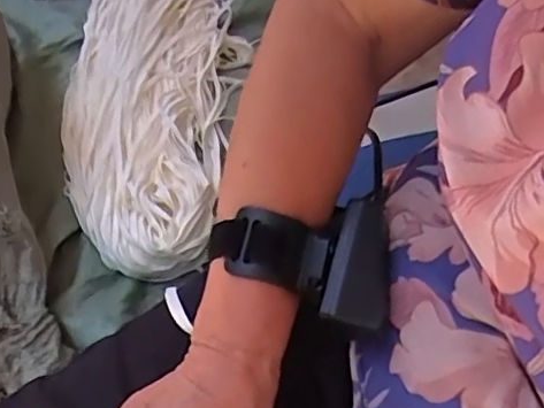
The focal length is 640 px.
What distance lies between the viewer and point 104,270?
31.08 inches

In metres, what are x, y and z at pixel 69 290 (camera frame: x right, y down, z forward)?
(-0.243, 0.104, 0.755)

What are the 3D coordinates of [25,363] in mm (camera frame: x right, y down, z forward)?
(-259, 169, 661)

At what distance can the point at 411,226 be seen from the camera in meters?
0.359

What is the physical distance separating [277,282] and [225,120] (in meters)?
0.629

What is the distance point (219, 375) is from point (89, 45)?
79.0 cm

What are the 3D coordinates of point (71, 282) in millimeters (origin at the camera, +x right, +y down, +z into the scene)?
(-243, 95, 764)

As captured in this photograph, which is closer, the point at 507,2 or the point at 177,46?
the point at 507,2

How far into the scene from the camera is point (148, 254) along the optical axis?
29.50 inches

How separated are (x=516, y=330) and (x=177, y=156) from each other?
2.053 ft

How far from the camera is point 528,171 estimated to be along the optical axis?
24.8 centimetres

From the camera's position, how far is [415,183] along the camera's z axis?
37.5 cm

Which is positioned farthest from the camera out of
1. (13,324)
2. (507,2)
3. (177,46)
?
(177,46)

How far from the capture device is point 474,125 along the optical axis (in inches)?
10.55

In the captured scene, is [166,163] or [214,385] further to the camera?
[166,163]

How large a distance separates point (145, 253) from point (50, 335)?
141 mm

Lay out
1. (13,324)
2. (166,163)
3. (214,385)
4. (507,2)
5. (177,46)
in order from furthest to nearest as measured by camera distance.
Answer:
(177,46) > (166,163) > (13,324) > (214,385) > (507,2)

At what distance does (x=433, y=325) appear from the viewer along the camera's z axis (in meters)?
0.324

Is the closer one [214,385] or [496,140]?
[496,140]

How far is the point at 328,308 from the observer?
1.061 ft

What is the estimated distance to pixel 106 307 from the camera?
74.7cm

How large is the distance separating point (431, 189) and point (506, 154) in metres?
0.109

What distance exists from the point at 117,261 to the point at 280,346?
1.560 ft
